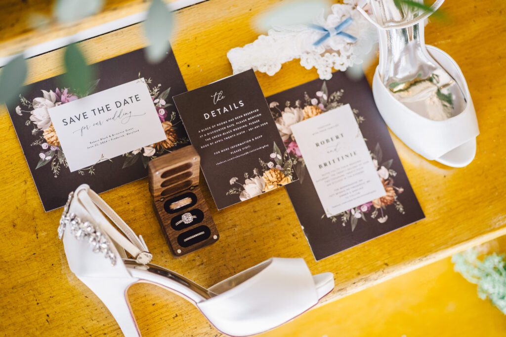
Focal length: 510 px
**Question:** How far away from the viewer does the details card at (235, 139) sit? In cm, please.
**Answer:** About 52.8 cm.

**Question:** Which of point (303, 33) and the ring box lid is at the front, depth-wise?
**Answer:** The ring box lid.

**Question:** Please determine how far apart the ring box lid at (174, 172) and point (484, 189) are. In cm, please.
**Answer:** About 34.7 cm.

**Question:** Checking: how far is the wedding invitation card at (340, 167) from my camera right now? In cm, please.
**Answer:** About 55.4 cm.

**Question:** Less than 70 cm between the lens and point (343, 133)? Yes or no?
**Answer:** Yes.

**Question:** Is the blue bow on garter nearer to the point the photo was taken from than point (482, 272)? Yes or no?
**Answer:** Yes.

